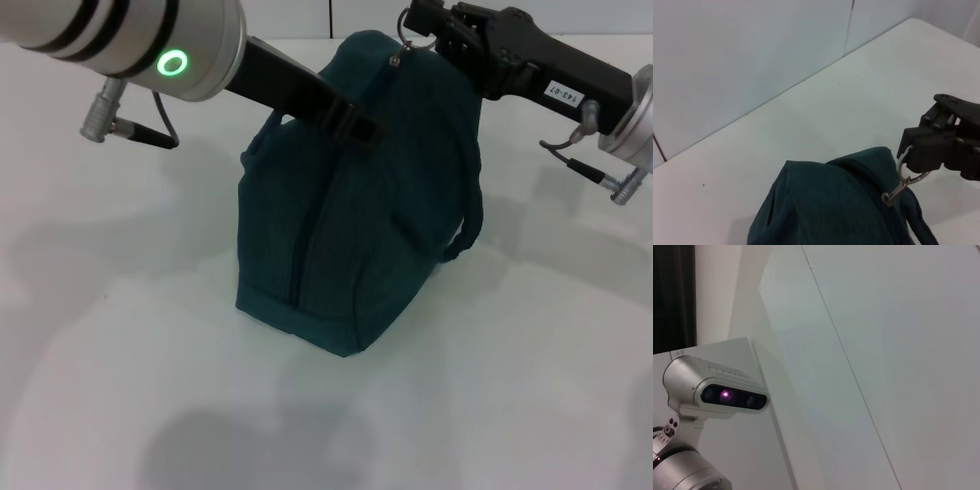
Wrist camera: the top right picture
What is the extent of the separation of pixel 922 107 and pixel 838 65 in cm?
17.8

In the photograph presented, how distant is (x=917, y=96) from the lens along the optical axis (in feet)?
1.866

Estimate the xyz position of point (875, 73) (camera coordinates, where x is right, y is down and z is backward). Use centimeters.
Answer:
(12.0, -9.7, -60.3)

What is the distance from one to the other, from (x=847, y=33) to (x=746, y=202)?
359 millimetres

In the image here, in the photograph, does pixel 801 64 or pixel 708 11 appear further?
pixel 801 64

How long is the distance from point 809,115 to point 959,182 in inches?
9.72

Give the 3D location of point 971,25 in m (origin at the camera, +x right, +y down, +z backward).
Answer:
(0.571, -0.358, -1.138)

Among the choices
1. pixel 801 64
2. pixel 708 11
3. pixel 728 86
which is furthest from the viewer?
pixel 801 64

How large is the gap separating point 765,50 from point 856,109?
0.183m

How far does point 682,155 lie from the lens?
1.465 ft

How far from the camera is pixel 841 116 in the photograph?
52.0cm

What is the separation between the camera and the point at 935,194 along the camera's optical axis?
436 mm

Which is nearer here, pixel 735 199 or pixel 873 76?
pixel 735 199

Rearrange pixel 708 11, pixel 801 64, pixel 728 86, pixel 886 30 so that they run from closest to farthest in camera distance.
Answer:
pixel 708 11 → pixel 728 86 → pixel 801 64 → pixel 886 30

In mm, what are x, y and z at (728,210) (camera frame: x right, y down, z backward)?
(-107, 110, -399)

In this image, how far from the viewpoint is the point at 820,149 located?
1.543 feet

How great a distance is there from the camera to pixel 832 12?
1.676ft

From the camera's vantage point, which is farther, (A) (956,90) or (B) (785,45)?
(A) (956,90)

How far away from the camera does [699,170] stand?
43.3 centimetres

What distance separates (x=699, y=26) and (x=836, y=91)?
0.895 ft

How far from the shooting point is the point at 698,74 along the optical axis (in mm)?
393

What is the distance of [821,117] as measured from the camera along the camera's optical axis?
1.692ft

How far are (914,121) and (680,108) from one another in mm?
363
